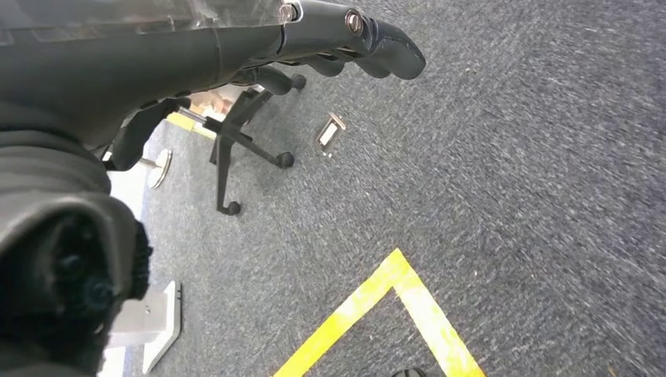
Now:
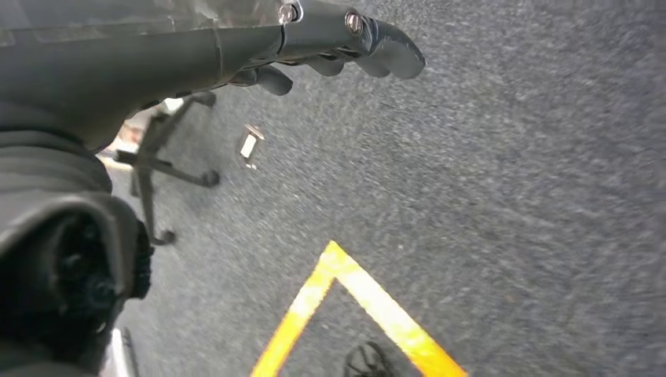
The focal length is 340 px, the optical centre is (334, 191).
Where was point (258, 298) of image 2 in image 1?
[307, 288]
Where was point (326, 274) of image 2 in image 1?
[383, 282]
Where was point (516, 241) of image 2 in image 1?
[635, 303]
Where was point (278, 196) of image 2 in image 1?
[348, 190]
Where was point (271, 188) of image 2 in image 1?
[342, 181]
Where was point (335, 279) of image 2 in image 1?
[392, 289]
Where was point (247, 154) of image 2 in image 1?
[325, 142]
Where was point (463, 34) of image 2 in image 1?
[607, 42]
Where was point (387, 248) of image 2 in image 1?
[459, 271]
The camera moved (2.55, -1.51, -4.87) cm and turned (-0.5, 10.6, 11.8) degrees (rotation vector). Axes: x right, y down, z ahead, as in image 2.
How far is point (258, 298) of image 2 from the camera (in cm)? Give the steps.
Match in image 1: (307, 288)
Lens distortion: small
Corrected for the turn = (307, 288) rotated by (0.5, -10.6, -11.8) degrees = (264, 297)
Disparity in x = 264 − 258 = 6 px, too small to triangulate
Depth ≈ 90.2 cm
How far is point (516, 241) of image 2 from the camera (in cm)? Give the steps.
Match in image 1: (635, 303)
Lens distortion: small
Corrected for the turn = (635, 303) rotated by (0.5, -10.6, -11.8) degrees = (551, 236)
Disparity in x = 551 − 516 = 35 px
Pixels from centre = 551 − 334 = 217 px
Depth = (focal length × move right − pixels from centre × move ahead) / disparity = (340 × 2.55 − 217 × (-4.87)) / 35 = (867 − (-1056.79)) / 35 = 1923.79 / 35 = 55.0 cm
